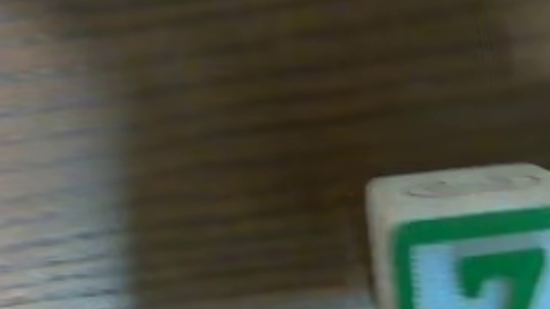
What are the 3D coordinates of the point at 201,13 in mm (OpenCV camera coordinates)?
(-12, -23, 110)

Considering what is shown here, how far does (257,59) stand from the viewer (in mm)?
110

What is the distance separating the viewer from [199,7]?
0.11 m

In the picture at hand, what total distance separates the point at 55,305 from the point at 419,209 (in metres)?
0.07

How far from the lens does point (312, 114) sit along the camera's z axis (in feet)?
0.36

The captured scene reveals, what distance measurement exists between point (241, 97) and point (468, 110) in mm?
38

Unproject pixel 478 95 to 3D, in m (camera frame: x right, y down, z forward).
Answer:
(0.034, -0.010, 0.108)

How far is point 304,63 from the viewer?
0.11m

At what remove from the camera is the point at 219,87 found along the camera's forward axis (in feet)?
0.36

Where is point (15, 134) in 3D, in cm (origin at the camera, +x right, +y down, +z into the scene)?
(-4.3, -0.3, 11.5)

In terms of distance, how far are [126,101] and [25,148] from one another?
19mm

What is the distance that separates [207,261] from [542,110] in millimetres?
63

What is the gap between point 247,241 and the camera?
114mm

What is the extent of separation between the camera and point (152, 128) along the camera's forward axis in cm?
11.3

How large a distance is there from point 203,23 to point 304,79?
0.75 inches

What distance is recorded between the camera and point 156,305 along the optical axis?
117 mm

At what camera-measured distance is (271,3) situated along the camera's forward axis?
0.11 meters
